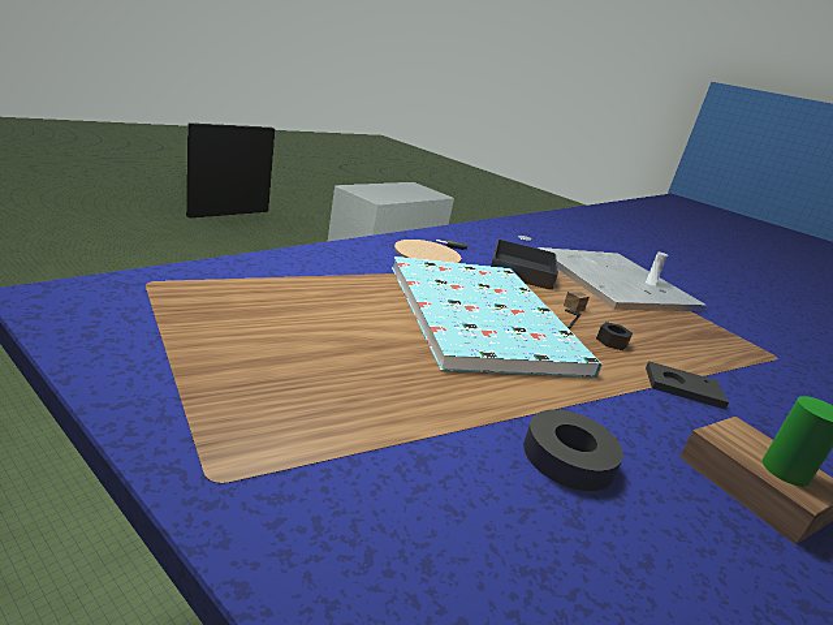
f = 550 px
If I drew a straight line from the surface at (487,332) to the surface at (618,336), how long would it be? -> 0.164 meters.
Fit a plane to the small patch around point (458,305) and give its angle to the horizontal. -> 0 deg.
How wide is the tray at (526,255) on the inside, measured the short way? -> 0.086 meters.
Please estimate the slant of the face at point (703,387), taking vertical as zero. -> 89 deg.
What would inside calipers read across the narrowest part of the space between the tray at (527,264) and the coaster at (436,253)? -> 0.043 meters.
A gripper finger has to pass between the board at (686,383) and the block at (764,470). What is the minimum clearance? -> 0.063 meters.
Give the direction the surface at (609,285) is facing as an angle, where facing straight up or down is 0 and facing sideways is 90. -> 2 deg.
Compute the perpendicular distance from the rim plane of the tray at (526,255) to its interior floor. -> 0.022 meters.
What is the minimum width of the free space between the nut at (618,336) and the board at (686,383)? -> 0.035 meters.
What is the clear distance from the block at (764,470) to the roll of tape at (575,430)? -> 0.069 meters.
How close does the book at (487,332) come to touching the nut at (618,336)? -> 0.047 meters.
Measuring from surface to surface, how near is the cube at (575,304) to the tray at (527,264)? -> 0.043 meters.
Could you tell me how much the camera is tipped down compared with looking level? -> 25 deg.
